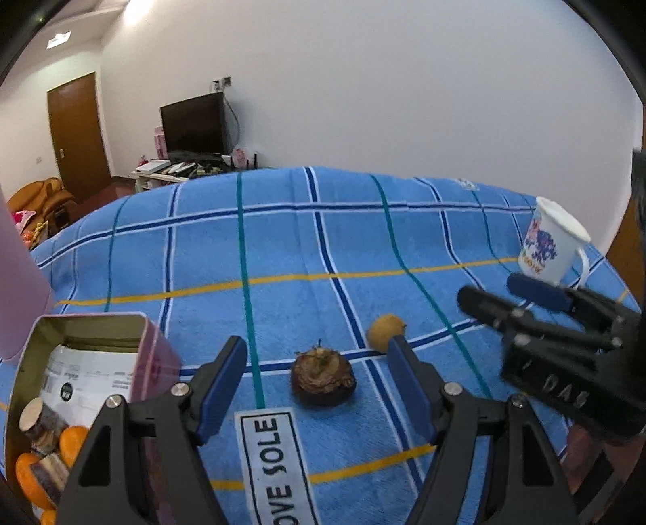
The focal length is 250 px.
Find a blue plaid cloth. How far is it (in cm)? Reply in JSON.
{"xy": [282, 250], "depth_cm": 23.1}
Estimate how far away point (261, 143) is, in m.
1.363
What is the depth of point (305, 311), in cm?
19.3
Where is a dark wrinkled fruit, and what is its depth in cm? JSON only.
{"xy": [324, 376], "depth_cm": 13.3}
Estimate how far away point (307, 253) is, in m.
0.235
